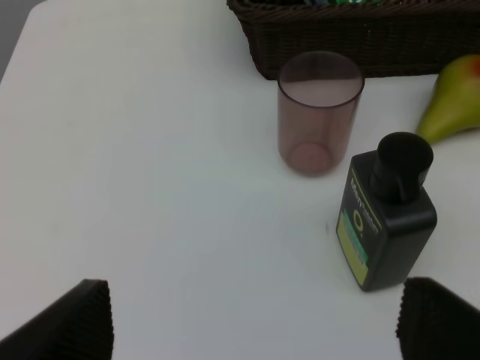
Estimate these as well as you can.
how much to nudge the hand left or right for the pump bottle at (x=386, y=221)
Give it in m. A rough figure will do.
0.08 m right.
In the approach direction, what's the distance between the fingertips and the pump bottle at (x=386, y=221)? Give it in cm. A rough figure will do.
Approx. 15 cm.
